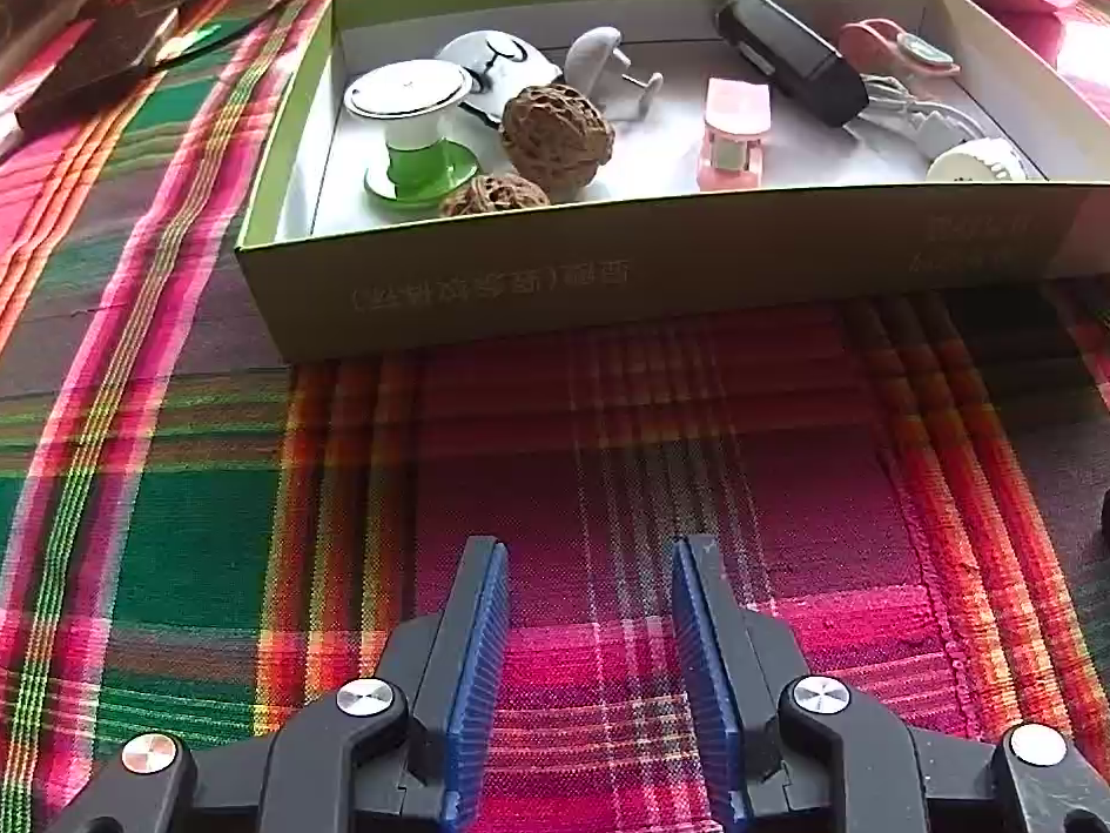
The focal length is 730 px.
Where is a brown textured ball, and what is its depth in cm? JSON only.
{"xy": [558, 140], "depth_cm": 17.9}
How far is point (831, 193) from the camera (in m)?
0.142
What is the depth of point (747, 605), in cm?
12.4
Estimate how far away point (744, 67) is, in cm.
24.5
